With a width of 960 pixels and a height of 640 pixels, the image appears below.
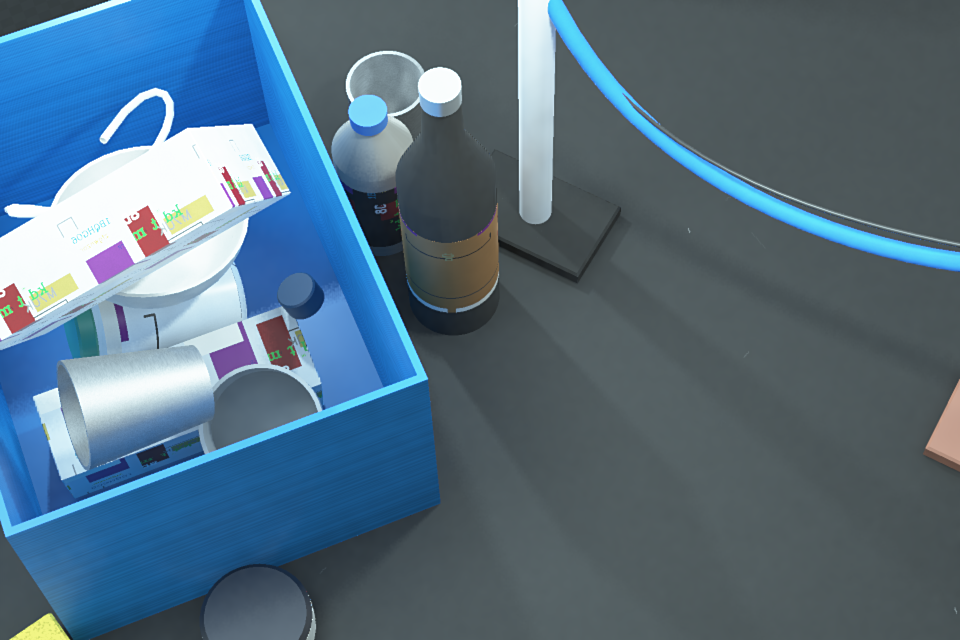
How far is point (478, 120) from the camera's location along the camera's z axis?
64.60 inches

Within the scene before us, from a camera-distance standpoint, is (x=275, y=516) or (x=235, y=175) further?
(x=275, y=516)

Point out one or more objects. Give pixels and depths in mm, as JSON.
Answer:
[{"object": "box", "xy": [131, 226], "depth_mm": 1190}, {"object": "cup", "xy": [132, 400], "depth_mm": 1274}]

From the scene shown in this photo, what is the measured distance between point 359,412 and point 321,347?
0.26 meters

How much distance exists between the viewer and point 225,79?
1.56 meters

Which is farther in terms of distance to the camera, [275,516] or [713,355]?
[713,355]

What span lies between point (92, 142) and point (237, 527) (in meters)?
0.40

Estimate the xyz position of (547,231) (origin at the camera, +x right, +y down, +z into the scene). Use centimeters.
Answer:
(5.7, -7.5, 156.7)

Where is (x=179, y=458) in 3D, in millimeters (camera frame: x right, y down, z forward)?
(-240, 111, 1484)

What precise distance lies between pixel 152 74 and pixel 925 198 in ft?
2.17

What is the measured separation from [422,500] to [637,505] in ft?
0.56

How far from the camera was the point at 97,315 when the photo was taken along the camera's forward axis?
4.696ft

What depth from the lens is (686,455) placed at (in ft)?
4.87

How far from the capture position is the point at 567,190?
1586 millimetres

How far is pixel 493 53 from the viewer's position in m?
1.68

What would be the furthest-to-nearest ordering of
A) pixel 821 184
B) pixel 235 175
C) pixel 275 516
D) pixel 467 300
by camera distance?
1. pixel 821 184
2. pixel 467 300
3. pixel 275 516
4. pixel 235 175

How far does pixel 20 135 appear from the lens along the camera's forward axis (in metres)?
1.52

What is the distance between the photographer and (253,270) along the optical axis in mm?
1569
